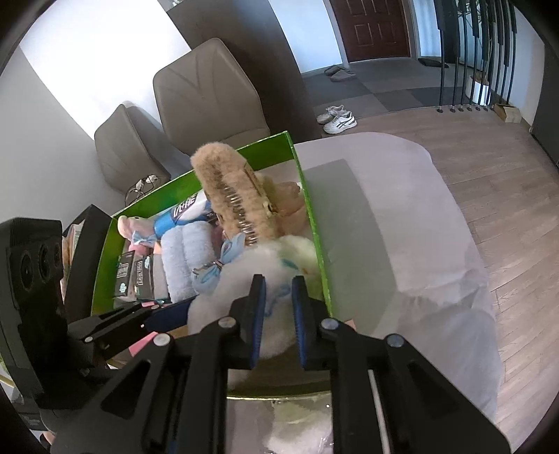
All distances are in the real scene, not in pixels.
The distance of the spot at pixel (355, 165) from the spot at pixel (397, 101) is about 165.9 centimetres.
From the spot at pixel (405, 327) to the spot at pixel (312, 258) it is 9.5 centimetres.
The vector from the spot at pixel (142, 252) to the spot at pixel (236, 142) has a length of 76.1 centimetres.
The spot at pixel (355, 165) has a depth from the camera of 22.4 centimetres.
Looking through the camera, the spot at pixel (236, 142) is about 87.6 centimetres away.
As far as I can tell, the spot at pixel (142, 252) is 23.0 centimetres from the camera.
